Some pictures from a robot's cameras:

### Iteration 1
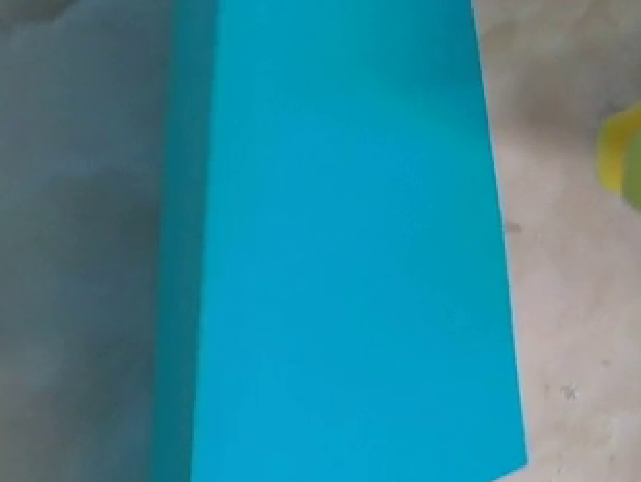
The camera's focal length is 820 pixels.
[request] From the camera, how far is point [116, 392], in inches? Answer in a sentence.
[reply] I'd say 6.1 inches.
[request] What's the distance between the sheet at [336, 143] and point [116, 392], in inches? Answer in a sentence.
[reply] I'd say 2.9 inches.
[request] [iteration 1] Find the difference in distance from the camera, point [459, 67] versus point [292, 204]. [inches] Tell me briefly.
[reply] 1.1 inches.
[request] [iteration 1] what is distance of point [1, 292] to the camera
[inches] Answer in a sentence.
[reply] The camera is 5.5 inches from point [1, 292].

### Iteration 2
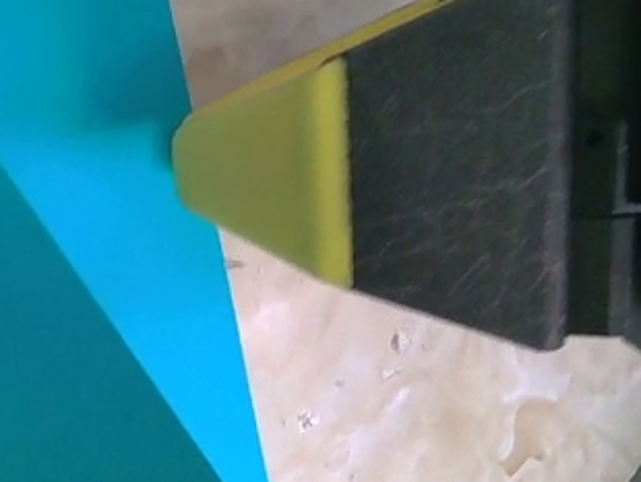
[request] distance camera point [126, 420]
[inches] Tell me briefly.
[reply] 3.5 inches.
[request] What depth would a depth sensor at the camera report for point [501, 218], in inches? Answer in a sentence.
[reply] It's roughly 4.6 inches from the lens.

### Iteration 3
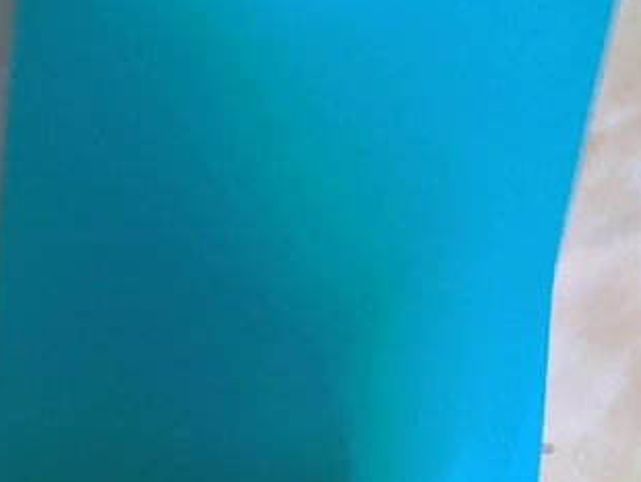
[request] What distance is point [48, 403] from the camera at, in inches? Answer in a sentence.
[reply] I'd estimate 3.6 inches.
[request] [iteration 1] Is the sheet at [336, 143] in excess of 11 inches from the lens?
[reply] no
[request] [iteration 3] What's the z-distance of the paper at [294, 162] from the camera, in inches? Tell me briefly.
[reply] About 4.1 inches from the camera.

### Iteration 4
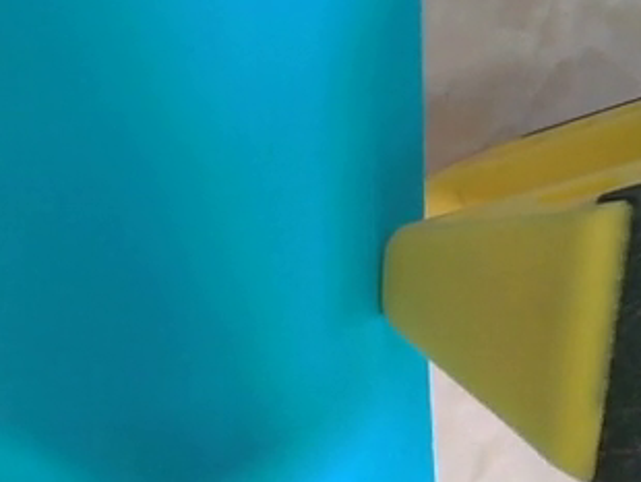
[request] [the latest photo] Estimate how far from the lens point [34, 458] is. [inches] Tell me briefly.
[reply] Approximately 4.7 inches.
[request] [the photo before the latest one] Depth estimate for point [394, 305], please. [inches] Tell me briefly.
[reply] Depth: 4.6 inches.

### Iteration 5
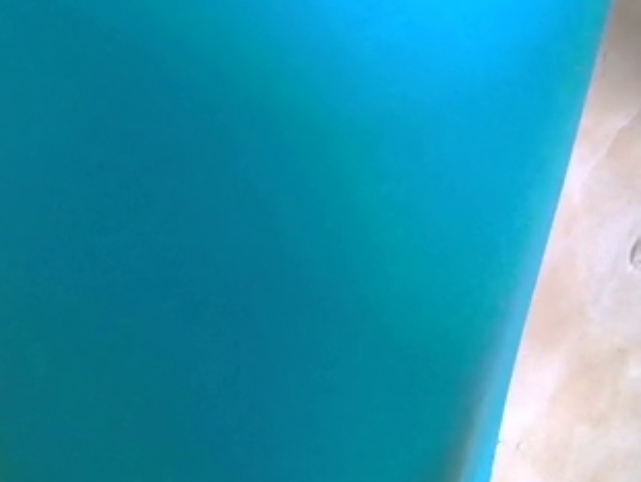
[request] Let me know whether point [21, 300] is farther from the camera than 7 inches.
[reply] no
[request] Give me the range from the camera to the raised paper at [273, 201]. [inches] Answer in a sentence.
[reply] It's about 3.2 inches away.
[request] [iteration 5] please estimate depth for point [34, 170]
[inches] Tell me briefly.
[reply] About 3.2 inches.
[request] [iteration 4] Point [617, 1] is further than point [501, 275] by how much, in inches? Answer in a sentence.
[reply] The gap is 4.4 inches.
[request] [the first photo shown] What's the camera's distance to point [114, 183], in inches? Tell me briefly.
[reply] 6.1 inches from the camera.
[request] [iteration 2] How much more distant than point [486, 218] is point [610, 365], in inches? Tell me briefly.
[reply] Roughly 10.8 inches farther from the camera.
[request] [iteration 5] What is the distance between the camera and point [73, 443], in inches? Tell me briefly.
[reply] 3.6 inches, roughly.
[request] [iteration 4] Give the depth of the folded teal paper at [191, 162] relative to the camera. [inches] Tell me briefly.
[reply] 4.5 inches.
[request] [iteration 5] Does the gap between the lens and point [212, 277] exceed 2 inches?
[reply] yes
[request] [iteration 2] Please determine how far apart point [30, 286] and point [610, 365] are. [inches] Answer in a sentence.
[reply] I get 13.7 inches.
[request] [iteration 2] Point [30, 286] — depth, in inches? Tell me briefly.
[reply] Depth: 3.3 inches.
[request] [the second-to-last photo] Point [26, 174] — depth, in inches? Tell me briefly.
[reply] Close to 4.4 inches.
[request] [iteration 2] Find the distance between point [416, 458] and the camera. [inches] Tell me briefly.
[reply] Estimated at 10.5 inches.
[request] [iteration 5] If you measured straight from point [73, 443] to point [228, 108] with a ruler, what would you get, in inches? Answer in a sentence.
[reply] That's roughly 1.7 inches.
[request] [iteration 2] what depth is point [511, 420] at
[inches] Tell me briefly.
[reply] Looks like 12.4 inches.
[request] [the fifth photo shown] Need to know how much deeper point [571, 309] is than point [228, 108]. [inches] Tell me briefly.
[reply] Around 3.2 inches, I think.
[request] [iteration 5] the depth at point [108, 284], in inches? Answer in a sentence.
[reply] It's roughly 3.3 inches from the lens.
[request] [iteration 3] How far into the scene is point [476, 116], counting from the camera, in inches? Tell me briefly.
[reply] 4.7 inches from the camera.
